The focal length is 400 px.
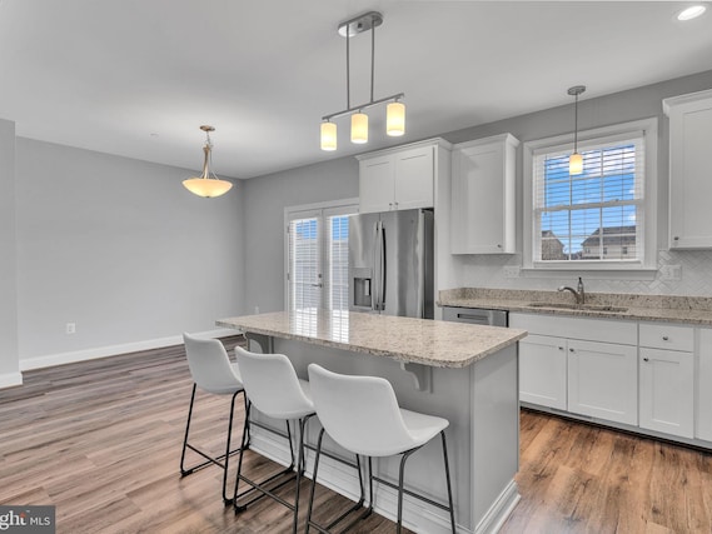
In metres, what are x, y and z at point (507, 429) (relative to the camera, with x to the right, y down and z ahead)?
(0.78, 0.83, 2.02)

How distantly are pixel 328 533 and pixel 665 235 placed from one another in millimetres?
3229

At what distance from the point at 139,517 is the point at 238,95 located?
3027 mm

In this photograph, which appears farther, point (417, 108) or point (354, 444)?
point (417, 108)

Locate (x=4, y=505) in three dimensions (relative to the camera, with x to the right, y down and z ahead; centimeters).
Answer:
(-184, 125, 217)

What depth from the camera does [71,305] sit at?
500cm

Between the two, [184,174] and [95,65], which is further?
[184,174]

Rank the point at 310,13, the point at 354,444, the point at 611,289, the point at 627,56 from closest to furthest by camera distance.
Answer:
the point at 354,444 → the point at 310,13 → the point at 627,56 → the point at 611,289

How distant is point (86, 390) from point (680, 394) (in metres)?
5.02

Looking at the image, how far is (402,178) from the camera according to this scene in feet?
13.2

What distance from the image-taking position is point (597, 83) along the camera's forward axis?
10.2 feet

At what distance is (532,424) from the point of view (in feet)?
10.1

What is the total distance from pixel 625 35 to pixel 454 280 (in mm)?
2368

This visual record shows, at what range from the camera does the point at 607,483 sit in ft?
7.36

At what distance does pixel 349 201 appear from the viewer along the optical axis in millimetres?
5291

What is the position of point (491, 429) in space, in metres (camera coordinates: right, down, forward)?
(0.64, 0.77, 1.87)

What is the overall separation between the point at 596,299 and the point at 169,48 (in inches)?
149

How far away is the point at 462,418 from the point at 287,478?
122 cm

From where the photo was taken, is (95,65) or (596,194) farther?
(596,194)

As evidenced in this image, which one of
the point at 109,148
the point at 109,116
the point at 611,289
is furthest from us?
the point at 109,148

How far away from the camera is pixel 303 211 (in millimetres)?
5904

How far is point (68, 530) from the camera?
1.97 meters

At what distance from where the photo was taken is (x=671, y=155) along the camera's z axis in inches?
111
